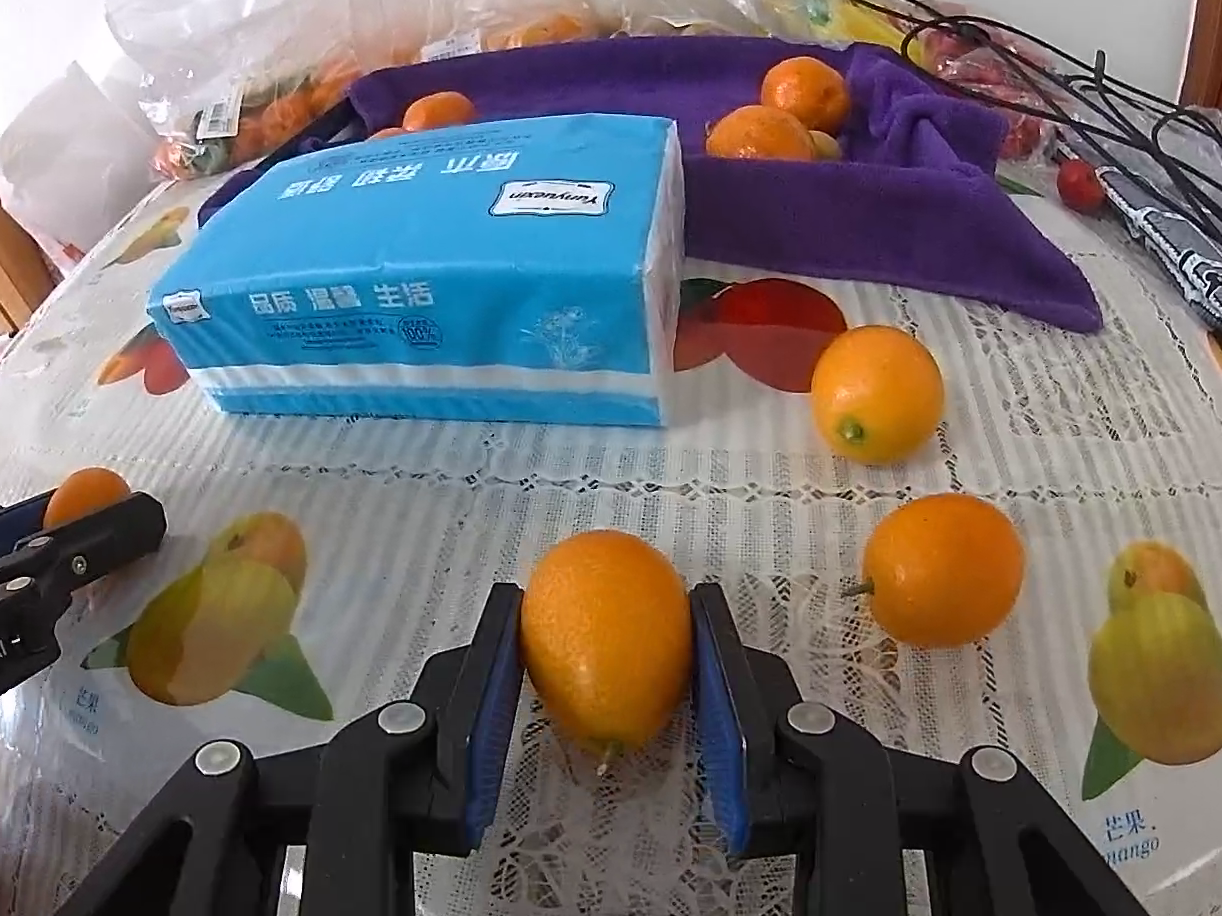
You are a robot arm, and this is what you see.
After a left-right flip of the image, is the orange fruit at 941,567 to the left or right of the yellow fruit at 607,634?
Answer: Left
Keeping the yellow fruit at 607,634 visible while masking the orange fruit at 941,567, from which side of the image should a card slide in: left or right?
Answer: Right
If the robot turns its camera a little to the right, does the purple towel at 913,210 move toward the middle of the view?
Answer: Yes
Pushed sideways the long way to the frame's border, which border does the purple towel at 913,210 hit, right or left?
Answer: Left
